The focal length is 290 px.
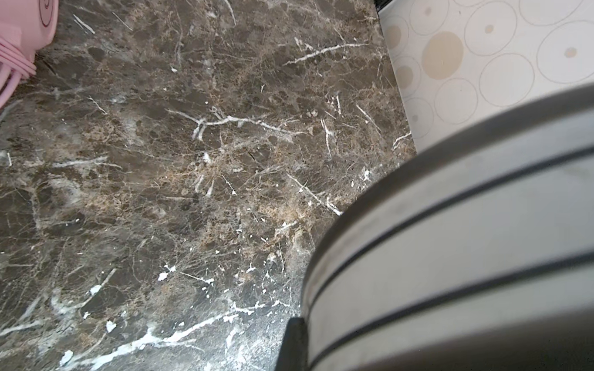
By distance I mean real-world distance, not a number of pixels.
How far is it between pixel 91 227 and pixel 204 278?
137 millimetres

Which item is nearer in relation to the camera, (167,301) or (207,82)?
(167,301)

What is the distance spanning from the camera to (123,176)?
35.5 centimetres

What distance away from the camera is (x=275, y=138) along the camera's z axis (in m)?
0.483

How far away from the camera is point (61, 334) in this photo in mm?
307

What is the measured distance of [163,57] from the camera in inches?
15.80

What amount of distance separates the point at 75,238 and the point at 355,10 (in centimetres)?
67.4

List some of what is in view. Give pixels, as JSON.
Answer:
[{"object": "silver headband", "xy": [533, 222]}]

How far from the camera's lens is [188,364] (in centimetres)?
36.4

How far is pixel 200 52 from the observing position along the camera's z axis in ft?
1.417

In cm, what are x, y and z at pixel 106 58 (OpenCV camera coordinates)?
(-23.1, -14.6, 36.3)

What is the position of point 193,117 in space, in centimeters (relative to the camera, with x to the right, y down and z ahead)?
(-14.3, -8.9, 41.1)

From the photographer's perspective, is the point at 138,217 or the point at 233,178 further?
the point at 233,178

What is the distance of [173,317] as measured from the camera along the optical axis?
36.2cm

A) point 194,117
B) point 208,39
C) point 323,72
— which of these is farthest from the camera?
point 323,72

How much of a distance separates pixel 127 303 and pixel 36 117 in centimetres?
20.7

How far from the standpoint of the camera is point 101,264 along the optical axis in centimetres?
33.2

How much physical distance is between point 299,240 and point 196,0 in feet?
1.258
